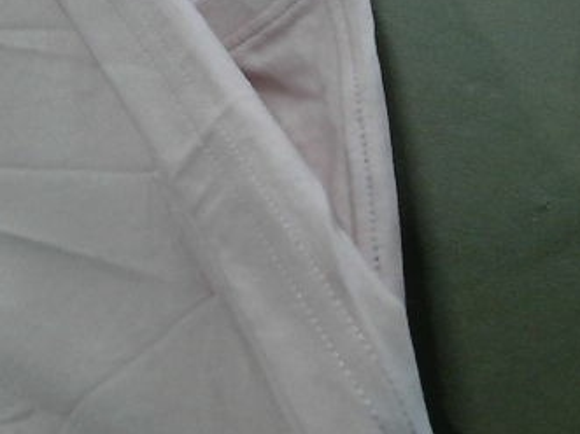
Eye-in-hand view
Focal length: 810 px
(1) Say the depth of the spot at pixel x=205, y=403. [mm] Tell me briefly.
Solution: Approximately 214 mm.
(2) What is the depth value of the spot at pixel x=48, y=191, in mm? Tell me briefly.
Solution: The spot at pixel x=48, y=191 sits about 238 mm away.
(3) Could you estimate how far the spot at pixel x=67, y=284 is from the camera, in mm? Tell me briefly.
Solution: 233 mm, roughly.
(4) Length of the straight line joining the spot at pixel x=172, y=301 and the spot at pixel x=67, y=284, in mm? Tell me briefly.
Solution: Somewhere around 34 mm.
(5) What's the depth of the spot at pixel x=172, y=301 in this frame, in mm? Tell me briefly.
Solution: It's roughly 222 mm from the lens.
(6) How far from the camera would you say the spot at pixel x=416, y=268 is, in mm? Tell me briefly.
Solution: Maybe 205 mm.
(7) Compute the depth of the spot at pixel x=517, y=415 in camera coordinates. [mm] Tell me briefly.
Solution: 195 mm.
